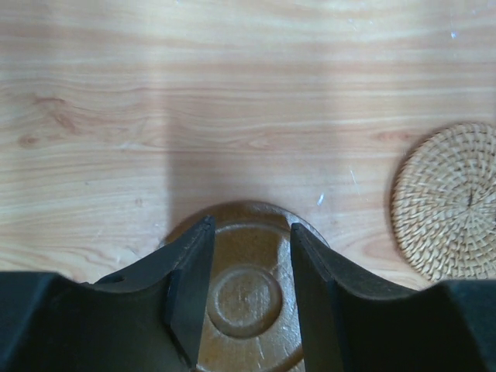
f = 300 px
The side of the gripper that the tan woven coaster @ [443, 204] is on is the right.
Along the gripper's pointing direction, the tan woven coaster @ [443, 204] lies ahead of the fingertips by 3.0 centimetres.
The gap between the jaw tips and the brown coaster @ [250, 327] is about 5.9 centimetres.
